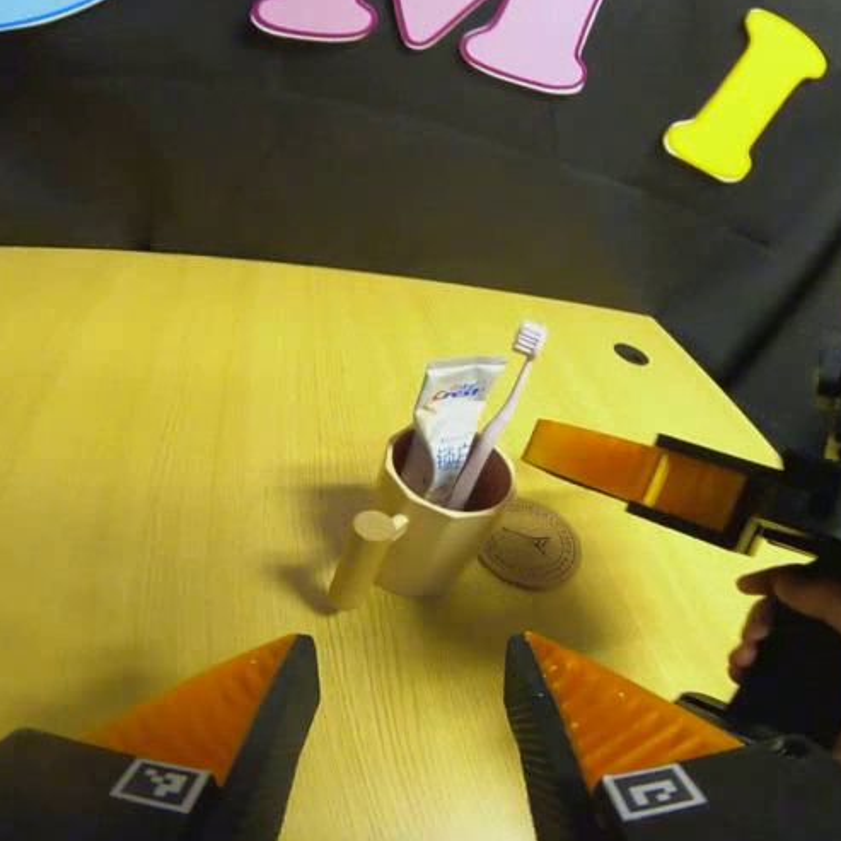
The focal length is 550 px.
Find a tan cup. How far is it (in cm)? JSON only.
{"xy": [442, 541], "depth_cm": 30.3}
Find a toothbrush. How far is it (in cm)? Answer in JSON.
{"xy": [533, 328], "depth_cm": 30.7}
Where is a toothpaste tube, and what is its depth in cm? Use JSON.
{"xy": [458, 379], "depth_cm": 29.3}
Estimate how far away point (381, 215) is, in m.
0.60
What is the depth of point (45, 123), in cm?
38.4
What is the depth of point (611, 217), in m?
0.64
